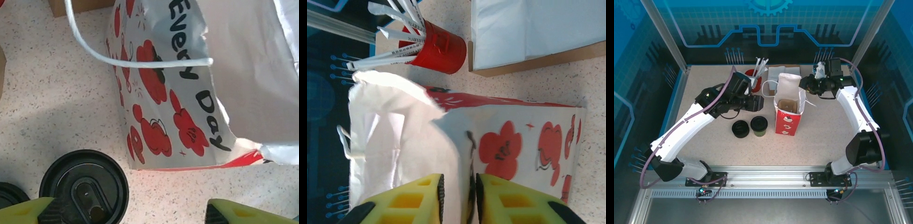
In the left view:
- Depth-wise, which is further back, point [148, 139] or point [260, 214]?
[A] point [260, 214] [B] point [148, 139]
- [B] point [148, 139]
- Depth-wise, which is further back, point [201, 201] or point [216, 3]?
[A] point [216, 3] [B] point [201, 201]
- [B] point [201, 201]
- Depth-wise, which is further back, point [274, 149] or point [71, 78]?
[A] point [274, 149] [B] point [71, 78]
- [B] point [71, 78]
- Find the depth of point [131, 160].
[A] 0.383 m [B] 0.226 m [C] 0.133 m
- [A] 0.383 m
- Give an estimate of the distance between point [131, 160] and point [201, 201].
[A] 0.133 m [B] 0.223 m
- [A] 0.133 m
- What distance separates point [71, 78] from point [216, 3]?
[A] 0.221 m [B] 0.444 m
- [A] 0.221 m
